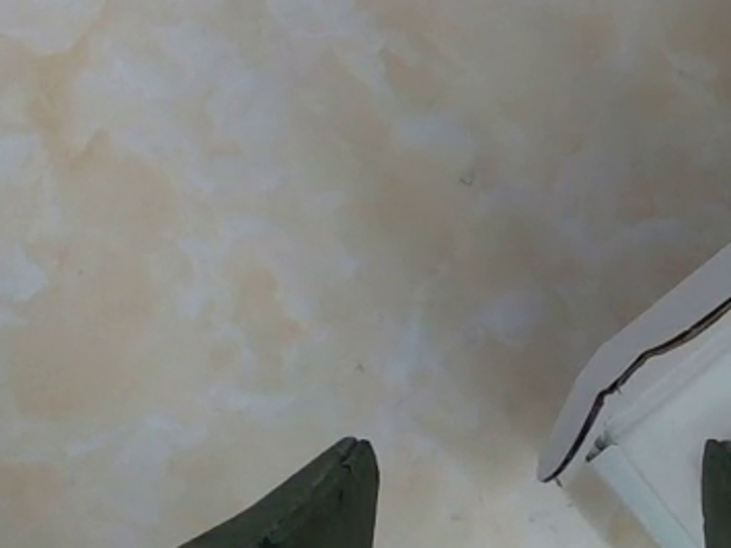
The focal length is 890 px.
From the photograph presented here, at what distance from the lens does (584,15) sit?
0.267 meters

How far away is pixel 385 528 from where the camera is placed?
25.4cm

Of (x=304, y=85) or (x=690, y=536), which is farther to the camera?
(x=304, y=85)

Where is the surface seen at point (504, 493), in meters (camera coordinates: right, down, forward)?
(0.040, 0.064, 0.251)

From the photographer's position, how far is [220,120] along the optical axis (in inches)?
10.93

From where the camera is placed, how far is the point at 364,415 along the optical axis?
0.851 ft

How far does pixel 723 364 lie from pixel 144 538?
17.4cm

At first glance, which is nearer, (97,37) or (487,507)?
(487,507)

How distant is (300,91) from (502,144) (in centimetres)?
6.1

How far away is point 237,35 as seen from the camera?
28.1 cm

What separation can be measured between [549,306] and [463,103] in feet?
0.216

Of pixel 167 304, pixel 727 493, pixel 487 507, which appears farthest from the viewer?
pixel 167 304

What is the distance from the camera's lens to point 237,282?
0.886ft

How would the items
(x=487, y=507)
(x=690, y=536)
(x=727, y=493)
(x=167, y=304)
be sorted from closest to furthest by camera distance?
1. (x=727, y=493)
2. (x=690, y=536)
3. (x=487, y=507)
4. (x=167, y=304)

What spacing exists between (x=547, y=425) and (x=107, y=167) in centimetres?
14.9

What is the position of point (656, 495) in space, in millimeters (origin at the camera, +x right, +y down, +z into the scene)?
(81, 62, 236)

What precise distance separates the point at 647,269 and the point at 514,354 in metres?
0.047

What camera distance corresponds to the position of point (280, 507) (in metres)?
0.113

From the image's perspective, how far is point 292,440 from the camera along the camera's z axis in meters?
0.261

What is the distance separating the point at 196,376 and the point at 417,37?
11.9 centimetres

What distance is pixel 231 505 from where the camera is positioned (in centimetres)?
26.1

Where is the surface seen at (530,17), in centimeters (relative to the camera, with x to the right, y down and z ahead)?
(5.0, -7.7, 26.9)

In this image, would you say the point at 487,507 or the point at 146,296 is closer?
the point at 487,507
